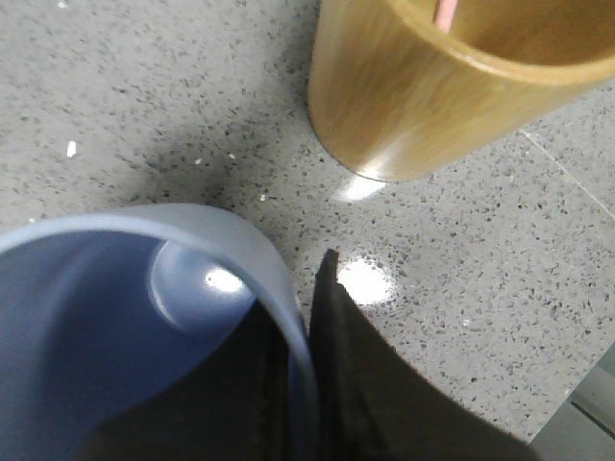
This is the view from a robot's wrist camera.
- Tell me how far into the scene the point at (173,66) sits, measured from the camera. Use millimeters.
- Roughly 218 mm
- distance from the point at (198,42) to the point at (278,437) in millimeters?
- Roughly 196 mm
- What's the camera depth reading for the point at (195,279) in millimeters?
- Roughly 186 mm
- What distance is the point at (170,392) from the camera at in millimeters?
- Roughly 65 mm
